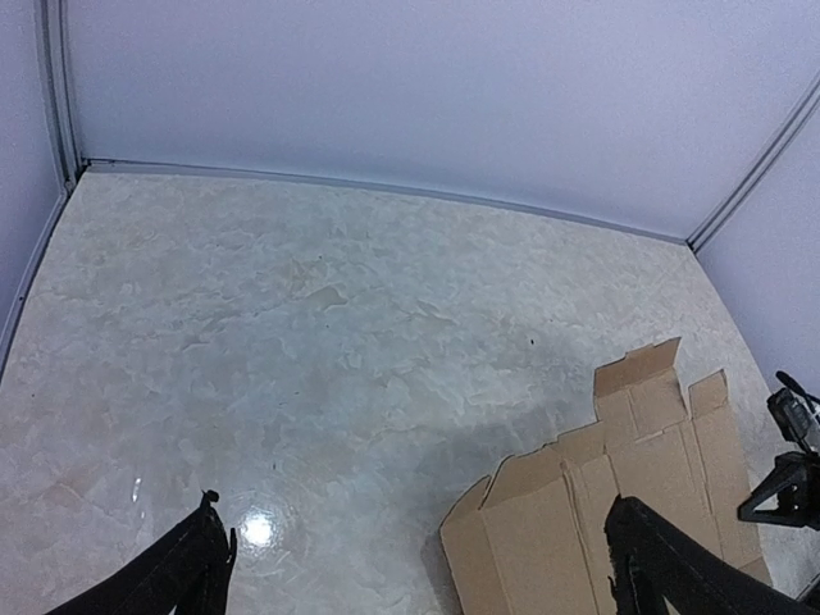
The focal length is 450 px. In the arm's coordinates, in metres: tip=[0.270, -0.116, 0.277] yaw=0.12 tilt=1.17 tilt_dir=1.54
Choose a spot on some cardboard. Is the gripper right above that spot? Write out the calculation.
Cardboard: pixel (522, 537)
Where the gripper would land: (304, 593)
Gap right in the picture ≈ 0.160 m
Gap up in the picture ≈ 0.042 m
Picture right, in the arm's axes = (cos(yaw), sin(yaw)) = (cos(0.12), sin(0.12)) = (0.993, 0.120)
Picture up, in the arm's axes = (-sin(yaw), cos(yaw)) = (-0.120, 0.993)
Move = gap right · picture right + gap up · picture up = 0.160 · (0.993, 0.120) + 0.042 · (-0.120, 0.993) = (0.154, 0.061) m
Goal = tip + move = (0.270, -0.116) + (0.154, 0.061) = (0.424, -0.055) m
Length of the move = √(0.154² + 0.061²) = 0.166 m
Lined up (within 0.02 m)? 0.166 ≥ 0.02, so no
